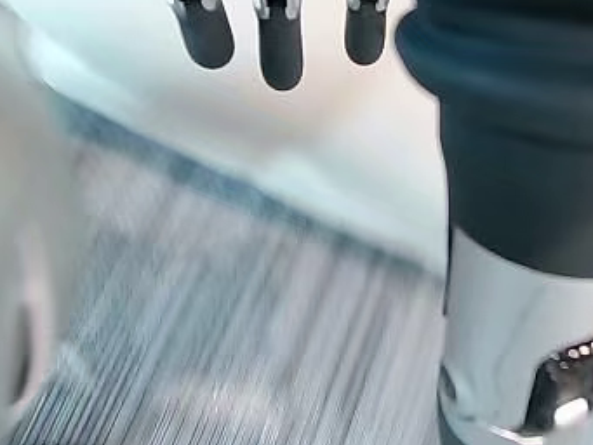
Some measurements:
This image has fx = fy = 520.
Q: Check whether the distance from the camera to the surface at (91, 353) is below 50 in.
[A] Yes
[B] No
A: [A] Yes
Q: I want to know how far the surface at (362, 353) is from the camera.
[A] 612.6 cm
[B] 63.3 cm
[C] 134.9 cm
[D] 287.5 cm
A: [B] 63.3 cm
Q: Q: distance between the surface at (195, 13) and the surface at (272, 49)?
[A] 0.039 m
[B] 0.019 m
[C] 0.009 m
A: [A] 0.039 m
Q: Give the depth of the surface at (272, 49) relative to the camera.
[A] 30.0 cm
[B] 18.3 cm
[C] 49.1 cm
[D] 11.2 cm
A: [B] 18.3 cm
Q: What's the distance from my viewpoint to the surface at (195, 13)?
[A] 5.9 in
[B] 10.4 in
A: [A] 5.9 in
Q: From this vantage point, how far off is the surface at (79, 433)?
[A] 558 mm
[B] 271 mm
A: [A] 558 mm
